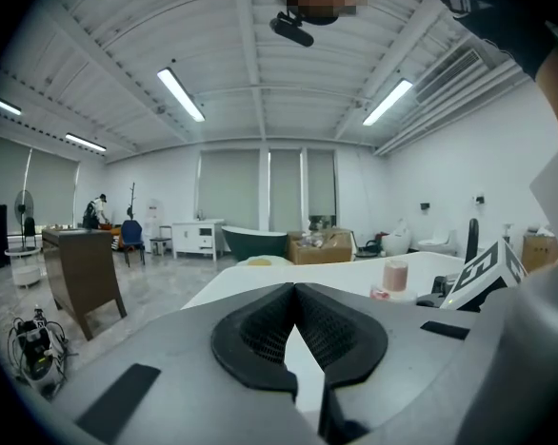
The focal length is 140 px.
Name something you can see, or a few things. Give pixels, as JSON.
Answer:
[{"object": "bottle", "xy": [395, 278]}]

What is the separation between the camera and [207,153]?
3141 millimetres

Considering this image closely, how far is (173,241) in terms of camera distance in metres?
2.683

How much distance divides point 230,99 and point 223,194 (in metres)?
2.013

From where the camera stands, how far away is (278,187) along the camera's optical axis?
334.6 cm

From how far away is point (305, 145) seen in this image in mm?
3232

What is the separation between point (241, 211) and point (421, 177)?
3975 millimetres

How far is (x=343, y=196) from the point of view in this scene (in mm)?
3274

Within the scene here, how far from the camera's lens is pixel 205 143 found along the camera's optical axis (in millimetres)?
3096

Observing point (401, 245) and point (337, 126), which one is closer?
point (401, 245)

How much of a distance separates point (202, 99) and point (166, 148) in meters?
1.915

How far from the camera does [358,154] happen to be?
3.199 meters

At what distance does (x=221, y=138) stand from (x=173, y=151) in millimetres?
1337

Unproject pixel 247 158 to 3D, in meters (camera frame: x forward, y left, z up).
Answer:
(3.194, 0.774, 1.515)

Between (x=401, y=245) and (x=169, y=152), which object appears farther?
(x=169, y=152)

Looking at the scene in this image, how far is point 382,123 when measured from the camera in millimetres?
2280

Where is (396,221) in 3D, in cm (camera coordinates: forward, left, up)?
(276.3, -274.6, -0.6)

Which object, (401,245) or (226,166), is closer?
(401,245)
